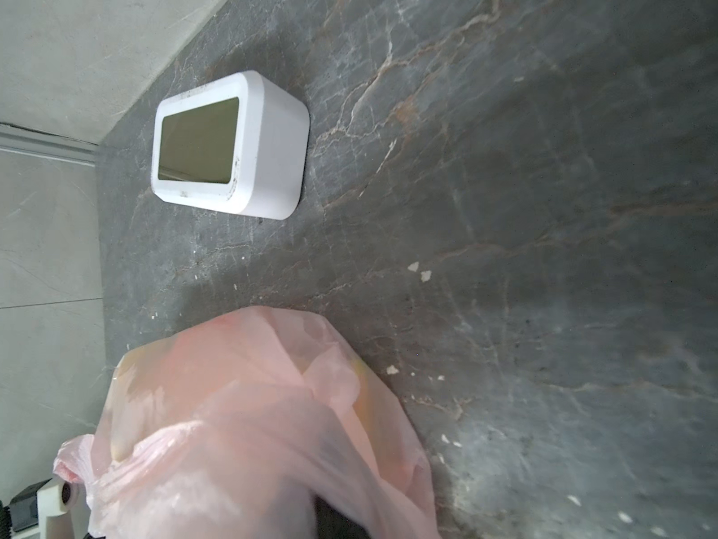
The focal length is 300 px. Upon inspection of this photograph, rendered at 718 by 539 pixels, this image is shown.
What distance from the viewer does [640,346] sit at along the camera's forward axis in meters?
0.12

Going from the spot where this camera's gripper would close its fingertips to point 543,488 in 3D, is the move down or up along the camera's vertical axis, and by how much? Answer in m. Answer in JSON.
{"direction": "down", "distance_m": 0.032}

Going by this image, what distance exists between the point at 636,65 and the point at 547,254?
62mm

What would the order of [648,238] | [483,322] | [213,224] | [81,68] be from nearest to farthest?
1. [648,238]
2. [483,322]
3. [213,224]
4. [81,68]

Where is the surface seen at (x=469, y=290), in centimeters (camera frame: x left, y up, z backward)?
(-4.8, -0.9, -14.6)

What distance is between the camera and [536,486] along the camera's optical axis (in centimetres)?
13.5

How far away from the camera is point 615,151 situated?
0.387ft

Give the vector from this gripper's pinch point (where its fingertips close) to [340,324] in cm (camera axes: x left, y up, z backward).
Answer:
(-0.2, 1.9, -9.5)

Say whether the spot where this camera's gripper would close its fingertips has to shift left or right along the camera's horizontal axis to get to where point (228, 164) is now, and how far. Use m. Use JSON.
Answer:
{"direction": "left", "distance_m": 0.062}

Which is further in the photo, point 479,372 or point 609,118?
point 479,372

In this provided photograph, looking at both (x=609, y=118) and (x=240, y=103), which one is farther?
(x=240, y=103)

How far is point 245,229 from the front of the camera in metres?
0.24

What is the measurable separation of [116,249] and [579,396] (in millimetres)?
585

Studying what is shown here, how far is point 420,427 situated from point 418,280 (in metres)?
0.07

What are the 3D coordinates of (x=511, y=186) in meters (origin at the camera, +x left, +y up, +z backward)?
(-0.061, 0.032, -0.135)

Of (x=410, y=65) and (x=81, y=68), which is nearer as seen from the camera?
(x=410, y=65)

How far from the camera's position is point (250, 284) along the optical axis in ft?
0.78

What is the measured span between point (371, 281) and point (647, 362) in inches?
4.26

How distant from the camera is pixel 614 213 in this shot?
119mm

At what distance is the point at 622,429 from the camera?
0.12m

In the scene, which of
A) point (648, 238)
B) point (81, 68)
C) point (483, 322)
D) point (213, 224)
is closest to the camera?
point (648, 238)

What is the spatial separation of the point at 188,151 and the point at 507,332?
0.706 feet

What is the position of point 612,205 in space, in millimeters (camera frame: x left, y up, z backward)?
(-86, 21, -119)

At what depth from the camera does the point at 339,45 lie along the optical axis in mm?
178

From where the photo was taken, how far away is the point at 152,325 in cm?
36.8

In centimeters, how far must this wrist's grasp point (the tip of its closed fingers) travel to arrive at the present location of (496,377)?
8.8

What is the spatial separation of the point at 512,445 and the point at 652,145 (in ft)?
0.37
